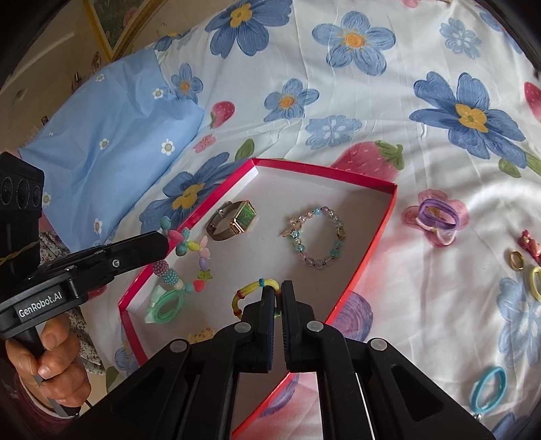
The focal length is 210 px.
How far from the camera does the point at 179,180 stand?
463 millimetres

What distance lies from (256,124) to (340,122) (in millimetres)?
218

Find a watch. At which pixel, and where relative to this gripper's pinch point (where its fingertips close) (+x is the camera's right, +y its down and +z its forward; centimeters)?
[235,220], offset (-4.5, -4.9, 10.2)

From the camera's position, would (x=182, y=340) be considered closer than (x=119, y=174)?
Yes

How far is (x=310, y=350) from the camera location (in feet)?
0.233

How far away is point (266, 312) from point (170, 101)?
0.831 m

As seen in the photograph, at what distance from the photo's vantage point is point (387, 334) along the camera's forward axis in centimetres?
12.4

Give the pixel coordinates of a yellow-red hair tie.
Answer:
(250,293)

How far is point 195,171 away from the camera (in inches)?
18.51

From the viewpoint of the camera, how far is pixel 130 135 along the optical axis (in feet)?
1.747

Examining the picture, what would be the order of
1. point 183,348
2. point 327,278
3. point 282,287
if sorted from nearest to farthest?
point 183,348, point 282,287, point 327,278

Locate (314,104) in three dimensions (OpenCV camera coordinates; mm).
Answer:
(91, -287, 401)

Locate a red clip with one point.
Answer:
(529, 245)

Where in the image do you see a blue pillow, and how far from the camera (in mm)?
(112,156), 494 mm

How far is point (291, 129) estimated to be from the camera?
0.402 m

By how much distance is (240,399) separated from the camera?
124 mm

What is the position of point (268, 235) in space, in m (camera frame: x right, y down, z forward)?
(-0.006, 0.004, 0.228)

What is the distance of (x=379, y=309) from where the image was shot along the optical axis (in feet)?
0.460

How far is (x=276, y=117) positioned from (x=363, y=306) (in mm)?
457

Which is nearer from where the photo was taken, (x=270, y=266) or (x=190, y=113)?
(x=270, y=266)

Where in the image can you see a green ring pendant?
[166,305]

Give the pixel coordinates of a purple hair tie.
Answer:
(436, 217)

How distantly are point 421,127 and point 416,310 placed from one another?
1.049 ft
